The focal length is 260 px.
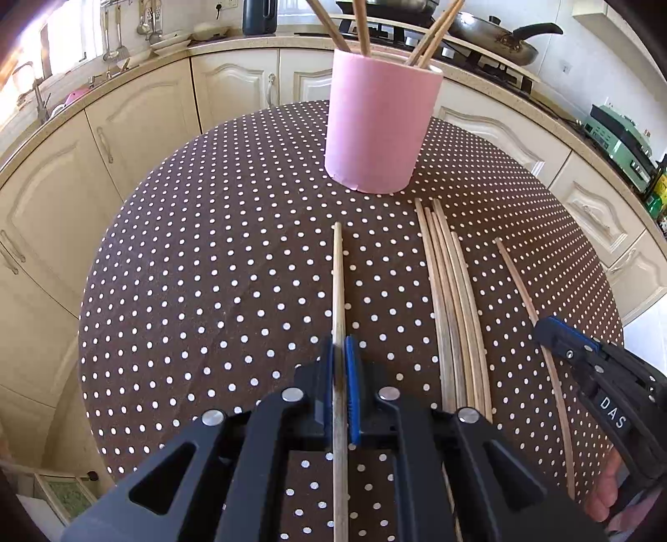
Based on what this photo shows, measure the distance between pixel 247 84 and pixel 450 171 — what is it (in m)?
0.746

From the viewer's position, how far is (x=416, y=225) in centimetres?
18.7

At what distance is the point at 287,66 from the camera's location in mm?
527

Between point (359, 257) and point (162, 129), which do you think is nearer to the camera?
point (359, 257)

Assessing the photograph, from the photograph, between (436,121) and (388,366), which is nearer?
(388,366)

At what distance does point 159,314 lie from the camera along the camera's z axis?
127 millimetres

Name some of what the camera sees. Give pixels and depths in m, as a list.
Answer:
- pink holder (382, 121): 0.149 m

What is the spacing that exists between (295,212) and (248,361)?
110 mm

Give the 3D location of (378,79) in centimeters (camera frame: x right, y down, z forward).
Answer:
(2.6, -12.4, 12.3)

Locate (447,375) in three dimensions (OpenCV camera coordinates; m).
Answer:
(0.061, 0.053, 0.124)

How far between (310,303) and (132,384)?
0.387 ft

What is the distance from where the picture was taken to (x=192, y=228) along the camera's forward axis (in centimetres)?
16.5

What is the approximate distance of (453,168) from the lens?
24.8 centimetres

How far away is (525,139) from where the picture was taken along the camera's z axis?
1.387 ft

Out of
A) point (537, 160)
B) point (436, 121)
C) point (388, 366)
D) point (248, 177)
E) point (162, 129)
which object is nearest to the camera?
point (388, 366)

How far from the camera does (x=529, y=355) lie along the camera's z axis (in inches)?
5.38

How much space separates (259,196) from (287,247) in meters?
0.057

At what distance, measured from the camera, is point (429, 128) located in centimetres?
30.6
